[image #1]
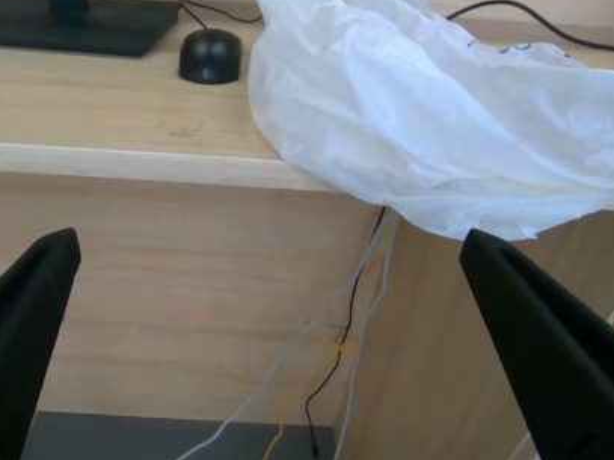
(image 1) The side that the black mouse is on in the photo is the left.
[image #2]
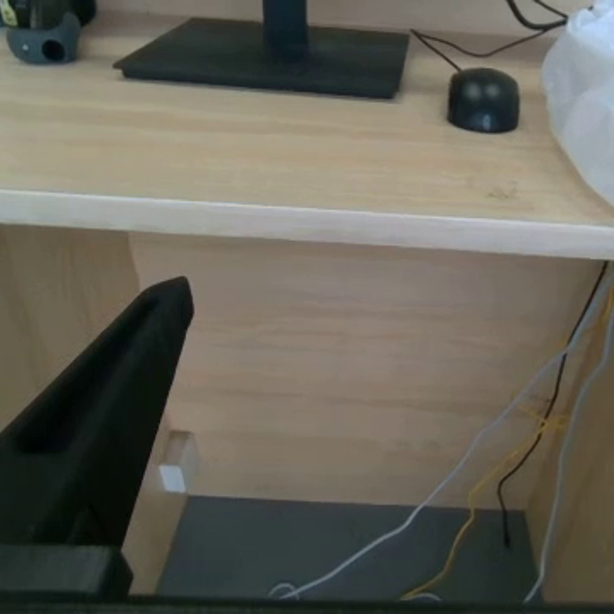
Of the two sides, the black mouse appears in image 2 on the right.
